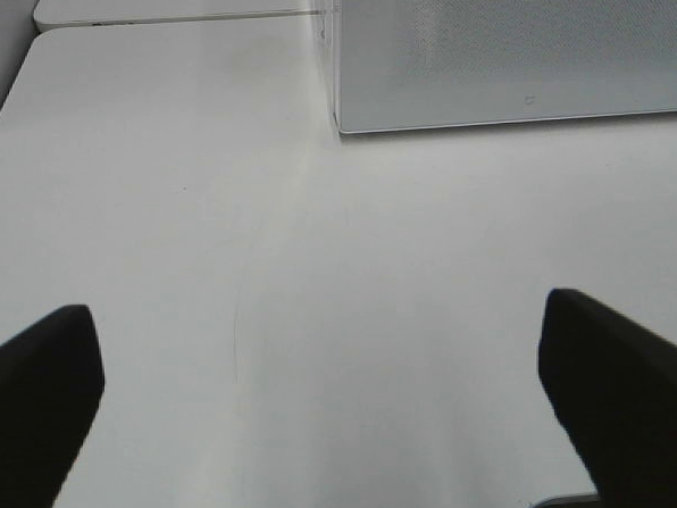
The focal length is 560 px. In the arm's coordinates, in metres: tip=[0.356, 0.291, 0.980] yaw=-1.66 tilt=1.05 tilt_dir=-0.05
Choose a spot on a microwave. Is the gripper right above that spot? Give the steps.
Microwave: pixel (426, 51)
Where the gripper would land: below the picture
Offset right in the picture ≈ 0.082 m
Offset up in the picture ≈ 0.350 m
Picture right, in the arm's axes = (cos(yaw), sin(yaw)) = (cos(-1.66), sin(-1.66)) = (-0.089, -0.996)
Picture up, in the arm's axes = (-sin(yaw), cos(yaw)) = (0.996, -0.089)
Move = offset right × picture right + offset up × picture up = 0.082 × (-0.089, -0.996) + 0.350 × (0.996, -0.089) = (0.341, -0.113) m
Target = tip + move = (0.356, 0.291) + (0.341, -0.113) = (0.697, 0.178) m
Length of the move = √(0.341² + (-0.113)²) = 0.359 m
Lined up (within 0.02 m)? 0.359 ≥ 0.02, so no
